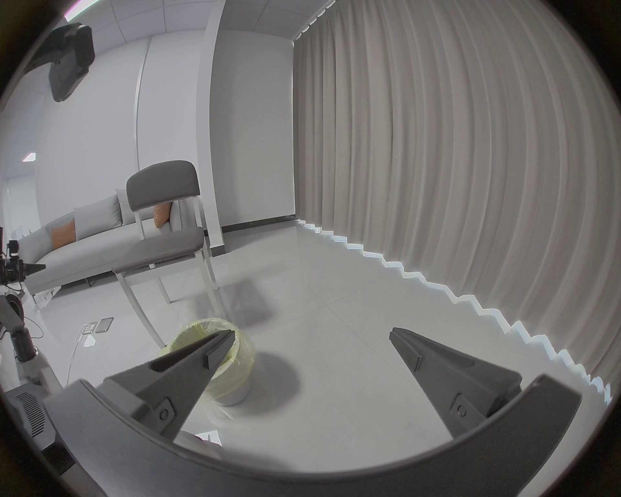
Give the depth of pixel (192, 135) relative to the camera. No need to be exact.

144 centimeters

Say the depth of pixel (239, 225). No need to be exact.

214 centimeters

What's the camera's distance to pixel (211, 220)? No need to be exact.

135 centimeters

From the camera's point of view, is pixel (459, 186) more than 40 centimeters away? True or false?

true

